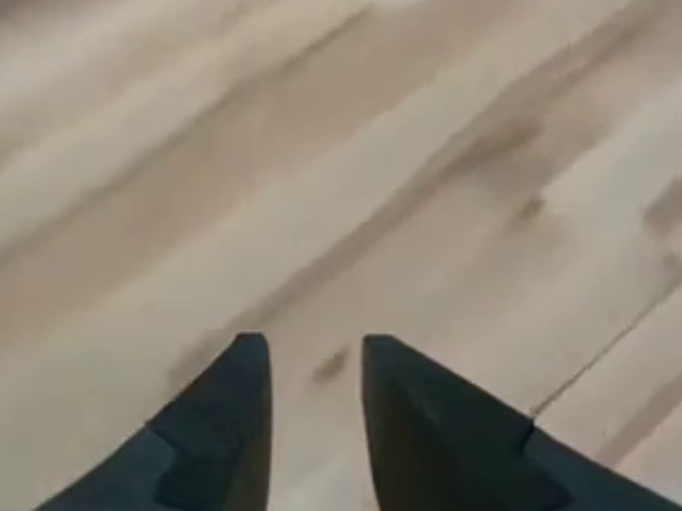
**Question:** What's the camera's distance to the point at (398,287)? A rough figure will do. Spell it out.
**Answer:** thirty-nine centimetres

**Question:** Is the point at (398,202) nearer to the camera than the point at (162,400), or the other way round?
**Answer:** the point at (162,400)

**Question:** Tell me the distance from the viewpoint to the point at (61,175). A rough figure will do. Spell it out.
**Answer:** thirty-five centimetres

**Question:** Roughly how much farther back than the point at (52,429) is the point at (577,431)? A rough figure will do. Spell it out.
**Answer:** seven centimetres

